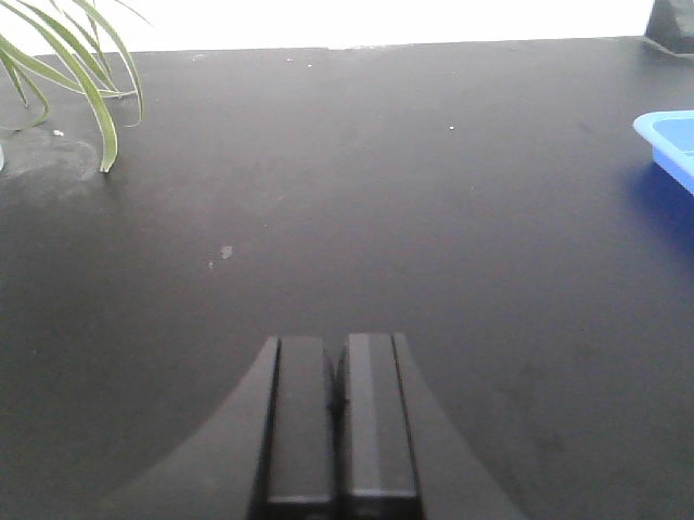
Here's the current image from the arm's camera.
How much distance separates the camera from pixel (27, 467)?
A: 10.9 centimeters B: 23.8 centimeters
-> B
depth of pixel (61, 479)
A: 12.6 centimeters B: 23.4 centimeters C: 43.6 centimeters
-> B
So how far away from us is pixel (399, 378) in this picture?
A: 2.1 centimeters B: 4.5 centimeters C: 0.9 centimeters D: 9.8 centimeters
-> D
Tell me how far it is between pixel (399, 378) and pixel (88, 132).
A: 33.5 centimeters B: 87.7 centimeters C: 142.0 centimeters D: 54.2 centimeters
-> D
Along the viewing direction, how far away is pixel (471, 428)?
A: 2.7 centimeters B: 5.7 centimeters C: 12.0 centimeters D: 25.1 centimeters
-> D
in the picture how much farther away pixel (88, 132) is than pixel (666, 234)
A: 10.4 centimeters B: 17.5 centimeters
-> B
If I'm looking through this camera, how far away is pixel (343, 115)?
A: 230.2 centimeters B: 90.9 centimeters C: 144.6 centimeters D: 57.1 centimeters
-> D
